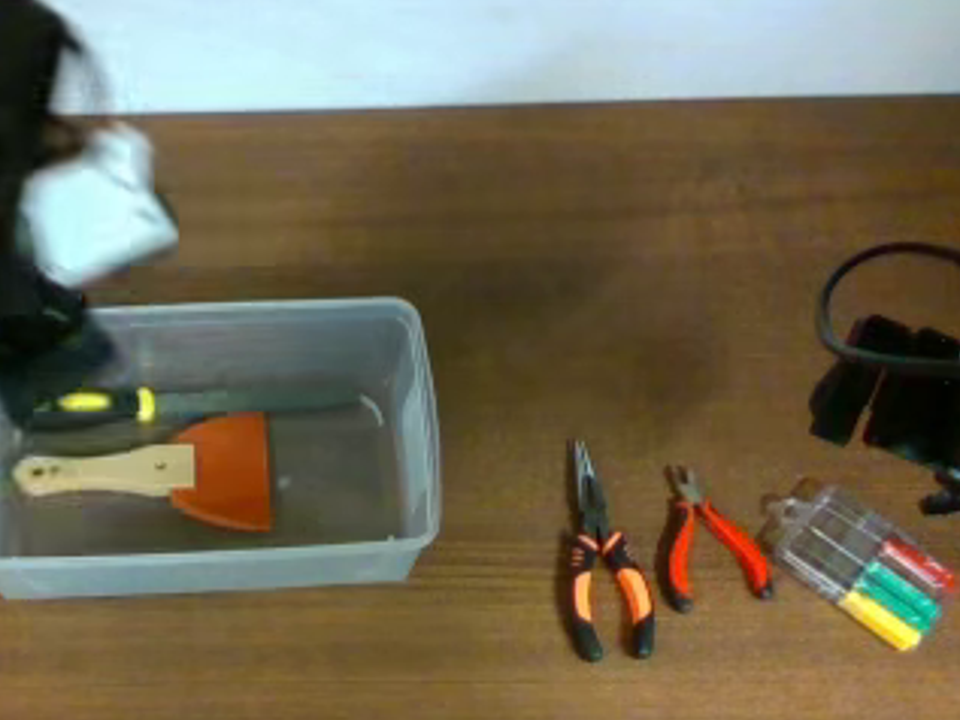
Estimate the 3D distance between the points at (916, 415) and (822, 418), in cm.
4.6
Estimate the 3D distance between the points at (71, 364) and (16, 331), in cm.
3.6
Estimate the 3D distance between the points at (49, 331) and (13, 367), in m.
0.03
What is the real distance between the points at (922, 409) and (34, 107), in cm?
46.3
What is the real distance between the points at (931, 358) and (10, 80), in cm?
47.2
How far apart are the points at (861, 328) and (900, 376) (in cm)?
3.5
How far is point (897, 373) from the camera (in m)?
0.70
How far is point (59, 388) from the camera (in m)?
0.72
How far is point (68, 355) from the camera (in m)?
0.73
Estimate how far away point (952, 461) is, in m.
0.70
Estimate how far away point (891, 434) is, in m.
0.70
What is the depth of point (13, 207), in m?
0.56
